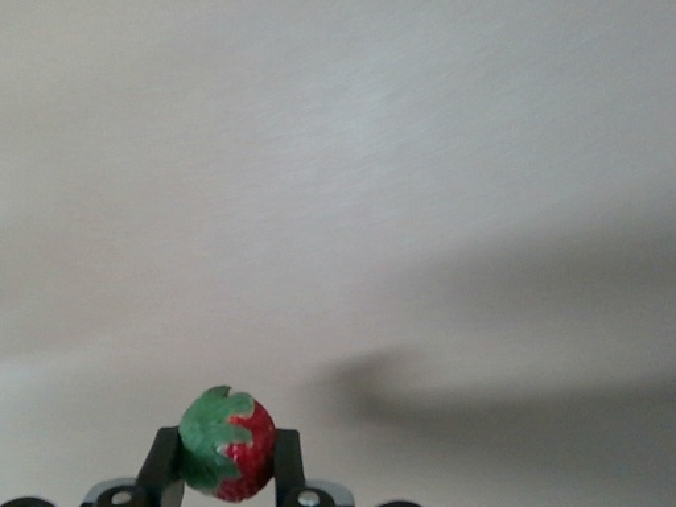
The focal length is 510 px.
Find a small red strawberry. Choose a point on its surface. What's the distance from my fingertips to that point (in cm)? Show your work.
Where the fingertips would meet: at (231, 460), depth ≈ 16.4 cm
Small red strawberry: at (227, 431), depth ≈ 14.5 cm
Ahead = object depth - fingertip depth = 14.5 - 16.4 = -1.9 cm
Right of the fingertips ≈ 0.0 cm
Down from the fingertips ≈ -1.5 cm
Distance = √(ahead² + right² + down²) = √((-1.9)² + 0.0² + (-1.5)²) = 2.4 cm
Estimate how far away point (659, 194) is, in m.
0.163
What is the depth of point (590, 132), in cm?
16.8
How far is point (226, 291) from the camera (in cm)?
23.5
